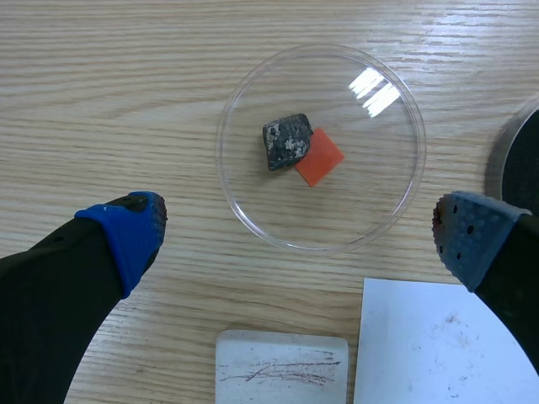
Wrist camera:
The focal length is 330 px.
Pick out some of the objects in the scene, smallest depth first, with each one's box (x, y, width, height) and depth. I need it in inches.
- dark gray rock: [263, 114, 50, 57]; 5.3 in
- clear petri dish: [216, 45, 209, 209]; 6.1 in
- red square piece: [296, 128, 48, 59]; 6.1 in
- white paper: [354, 279, 185, 125]; 6.3 in

